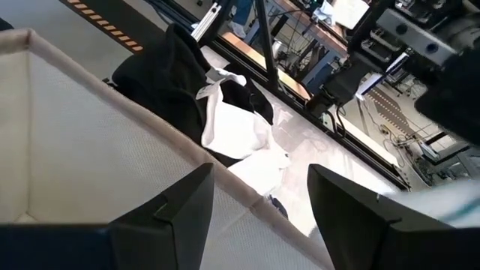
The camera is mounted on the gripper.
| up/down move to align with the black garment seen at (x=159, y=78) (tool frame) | up: 1.4 centimetres |
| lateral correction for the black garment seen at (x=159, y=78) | left |
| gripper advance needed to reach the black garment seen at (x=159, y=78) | 22.4 centimetres |
